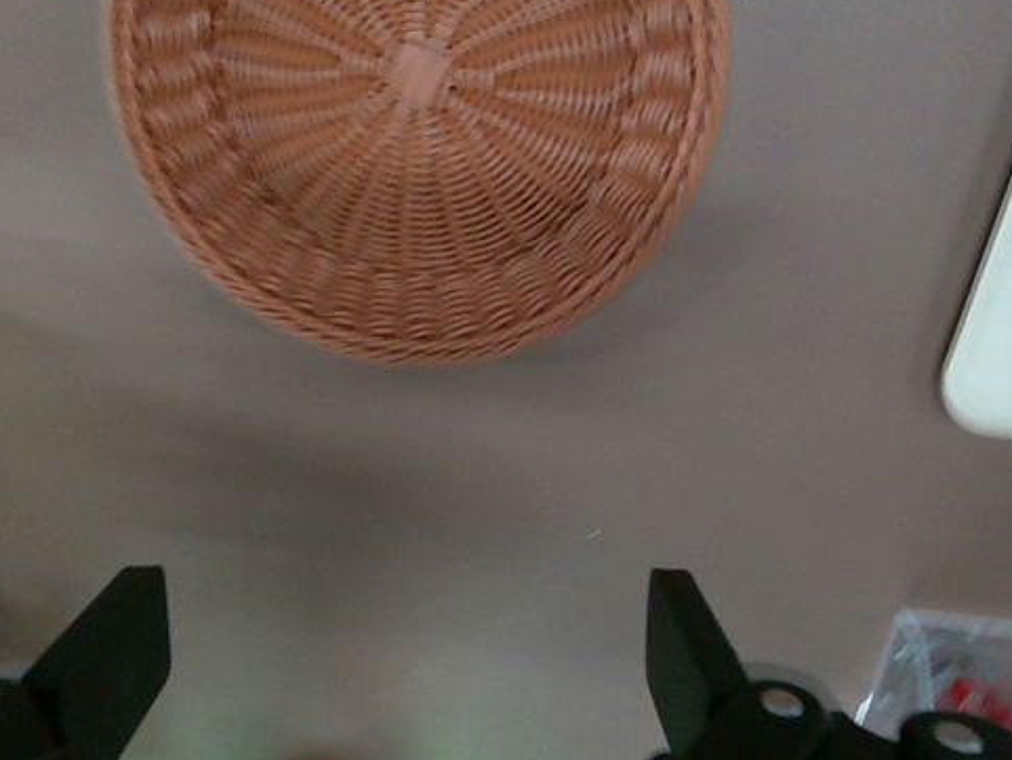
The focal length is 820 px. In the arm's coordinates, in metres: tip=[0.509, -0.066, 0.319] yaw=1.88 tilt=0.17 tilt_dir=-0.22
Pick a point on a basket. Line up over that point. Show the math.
Basket: at (415, 76)
Spot straight below the gripper: (496, 243)
Gap right in the image ≈ -0.042 m
Gap up in the image ≈ 0.089 m
Image right, in the arm's axes = (cos(yaw), sin(yaw)) = (cos(1.88), sin(1.88)) = (-0.304, 0.953)
Image up, in the arm's axes = (-sin(yaw), cos(yaw)) = (-0.953, -0.304)
Move = gap right * image right + gap up * image up = -0.042 * (-0.304, 0.953) + 0.089 * (-0.953, -0.304) = (-0.072, -0.067) m
New position = tip + move = (0.509, -0.066) + (-0.072, -0.067) = (0.437, -0.133) m
Length of the move = sqrt((-0.072)^2 + (-0.067)^2) = 0.098 m
Lined up to begin with (within 0.02 m)? 0.098 >= 0.02, so no
